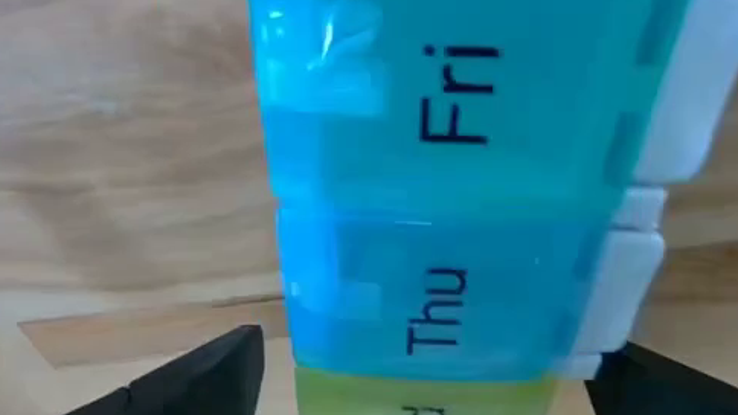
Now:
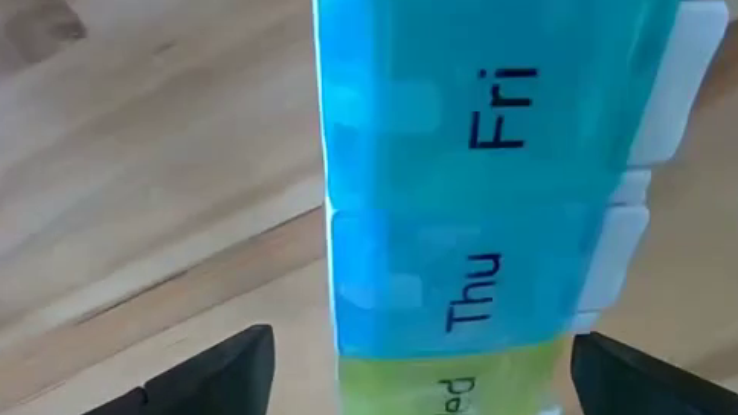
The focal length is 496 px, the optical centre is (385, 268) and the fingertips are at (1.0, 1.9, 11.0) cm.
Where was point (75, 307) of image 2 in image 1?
[219, 292]
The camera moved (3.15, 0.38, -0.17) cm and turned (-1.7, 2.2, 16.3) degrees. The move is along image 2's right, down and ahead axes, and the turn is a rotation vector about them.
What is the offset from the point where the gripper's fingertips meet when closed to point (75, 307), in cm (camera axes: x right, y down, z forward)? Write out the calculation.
In image 1: (219, 292)
Lens distortion: small
Without the rotation = (219, 292) rotated by (1.7, -2.2, -16.3) degrees = (210, 326)
Shift in x = 210 - 75 = 135 px
Pixels from centre = 210 - 385 = -175 px
Depth = (focal length * move right - pixels from centre * move ahead) / shift = (496 * 3.15 - (-175) * (-0.17)) / 135 = (1562.4 - 29.75) / 135 = 1532.65 / 135 = 11.4 cm
Right of the camera = (x - centre x) * depth / focal length = (75 - 385) * 11.4 / 496 = -7.1 cm
Down from the camera = (y - centre y) * depth / focal length = (307 - 268) * 11.4 / 496 = 0.9 cm
Offset = (right, down, depth) - fingertips = (-7.1, 0.9, 11.4) - (1.0, 1.9, 11.0) = (-8.1, -1.0, 0.4) cm
Between the fingers? no
